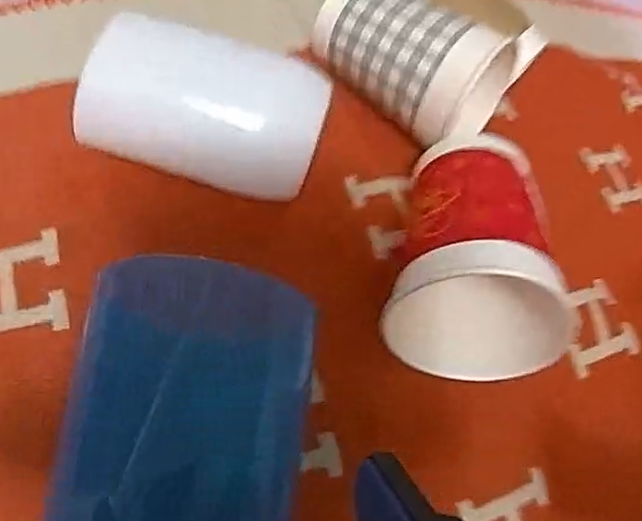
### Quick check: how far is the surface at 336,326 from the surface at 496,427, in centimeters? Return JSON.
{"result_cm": 8.2}

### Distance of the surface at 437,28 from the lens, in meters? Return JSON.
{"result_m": 0.241}

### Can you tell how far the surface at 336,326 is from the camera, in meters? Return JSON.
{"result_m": 0.226}

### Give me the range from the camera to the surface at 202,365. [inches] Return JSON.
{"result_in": 5.7}

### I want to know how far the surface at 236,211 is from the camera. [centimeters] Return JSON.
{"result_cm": 23.9}

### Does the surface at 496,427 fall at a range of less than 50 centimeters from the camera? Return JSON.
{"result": true}

